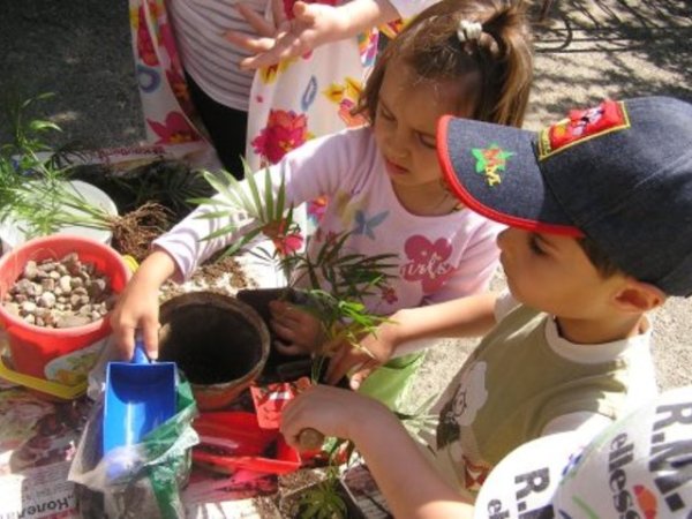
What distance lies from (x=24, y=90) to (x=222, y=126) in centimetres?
112

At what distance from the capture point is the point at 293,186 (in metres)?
1.22

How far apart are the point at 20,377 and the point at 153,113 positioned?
32.3 inches

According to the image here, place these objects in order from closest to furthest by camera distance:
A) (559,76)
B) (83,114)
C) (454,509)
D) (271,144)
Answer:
(454,509), (271,144), (83,114), (559,76)

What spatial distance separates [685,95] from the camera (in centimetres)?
348

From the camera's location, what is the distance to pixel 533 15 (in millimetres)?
3564

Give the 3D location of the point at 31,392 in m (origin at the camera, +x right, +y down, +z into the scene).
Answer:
(-0.45, 0.19, 1.13)

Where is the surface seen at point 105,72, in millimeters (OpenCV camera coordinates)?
(-822, -640, 2676)

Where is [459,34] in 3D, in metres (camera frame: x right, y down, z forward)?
(0.16, -0.31, 1.07)

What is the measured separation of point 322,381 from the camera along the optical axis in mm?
1075

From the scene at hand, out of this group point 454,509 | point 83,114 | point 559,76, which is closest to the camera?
point 454,509

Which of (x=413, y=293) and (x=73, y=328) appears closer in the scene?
(x=73, y=328)

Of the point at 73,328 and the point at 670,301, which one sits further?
the point at 670,301

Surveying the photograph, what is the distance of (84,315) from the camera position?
1107 millimetres

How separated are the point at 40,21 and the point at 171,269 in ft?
6.90

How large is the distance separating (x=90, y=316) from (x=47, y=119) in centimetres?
156

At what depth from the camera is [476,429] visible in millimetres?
1055

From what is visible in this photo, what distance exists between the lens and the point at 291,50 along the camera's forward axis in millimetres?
1357

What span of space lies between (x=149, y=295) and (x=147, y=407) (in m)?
0.14

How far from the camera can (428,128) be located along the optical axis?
3.68 ft

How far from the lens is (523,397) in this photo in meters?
1.00

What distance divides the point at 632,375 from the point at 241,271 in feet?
2.51
